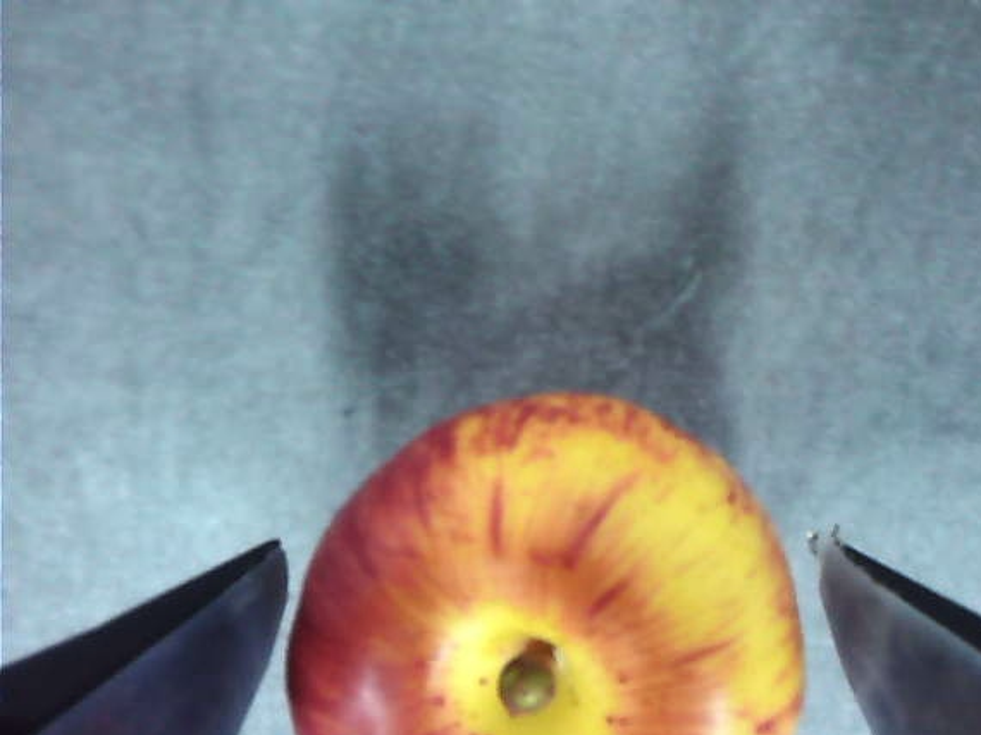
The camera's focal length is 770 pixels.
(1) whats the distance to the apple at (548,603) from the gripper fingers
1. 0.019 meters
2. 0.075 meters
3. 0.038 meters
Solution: 3. 0.038 meters
